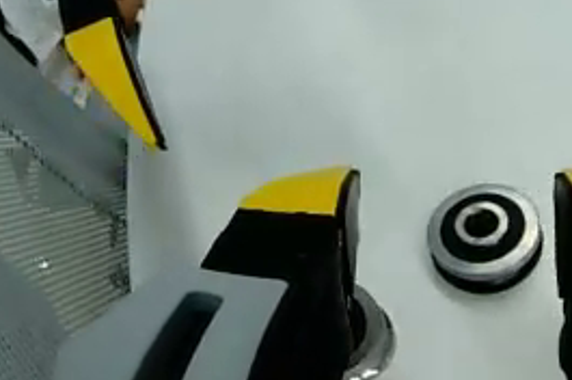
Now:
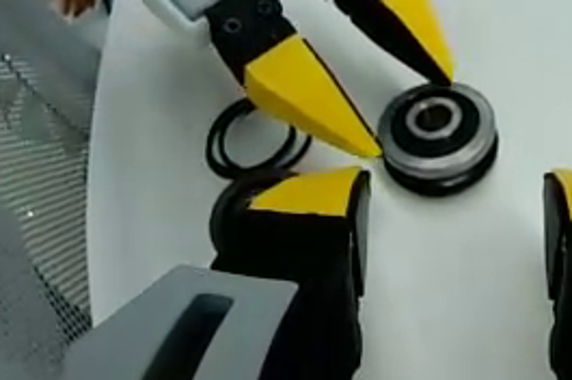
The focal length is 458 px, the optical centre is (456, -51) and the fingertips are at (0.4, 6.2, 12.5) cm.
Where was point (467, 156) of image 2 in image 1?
[514, 259]
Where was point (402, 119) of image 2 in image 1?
[451, 224]
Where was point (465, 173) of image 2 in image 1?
[512, 273]
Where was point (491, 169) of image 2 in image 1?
[535, 263]
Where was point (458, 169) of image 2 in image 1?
[507, 271]
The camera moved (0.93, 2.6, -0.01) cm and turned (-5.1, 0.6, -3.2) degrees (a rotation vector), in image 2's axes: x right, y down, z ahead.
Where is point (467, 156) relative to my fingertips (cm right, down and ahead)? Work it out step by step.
Match in image 1: (514, 259)
Lens distortion: too large to triangulate
Estimated depth ≈ 13.8 cm
Right of the camera ≈ 0.3 cm
Down from the camera ≈ 6.7 cm
From the fingertips = (right, down, depth) - fingertips = (0.3, 6.7, 13.8) - (0.4, 6.2, 12.5) = (-0.1, 0.5, 1.3) cm
Would the fingertips close on that exact spot? maybe
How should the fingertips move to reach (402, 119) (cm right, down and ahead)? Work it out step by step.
Match in image 1: (451, 224)
Lens distortion: too large to triangulate
Estimated depth ≈ 15.3 cm
Right of the camera ≈ -1.9 cm
Down from the camera ≈ 6.0 cm
From the fingertips = (right, down, depth) - fingertips = (-1.9, 6.0, 15.3) - (0.4, 6.2, 12.5) = (-2.3, -0.2, 2.8) cm
Would the fingertips close on that exact spot? no
